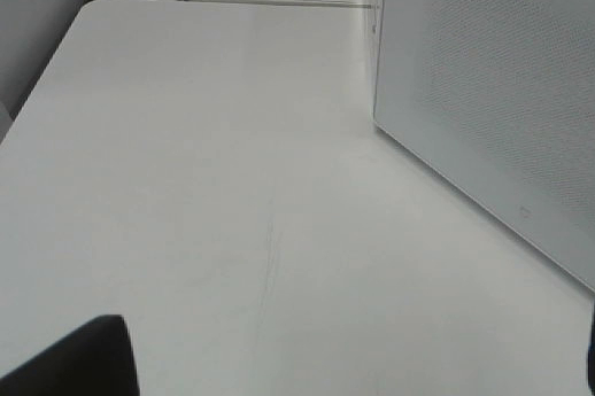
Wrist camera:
Input: Camera distance of the white microwave at (563, 85)? Roughly is fine.
Output: Roughly 0.36 m.
Input: Is the gripper more to the left than the white microwave at (563, 85) is? True or false?
Output: True
Input: Before grasping, in my camera's picture, do I need to go up or down to point straight at the white microwave at (563, 85)?
Output: Up, as the camera sees it.
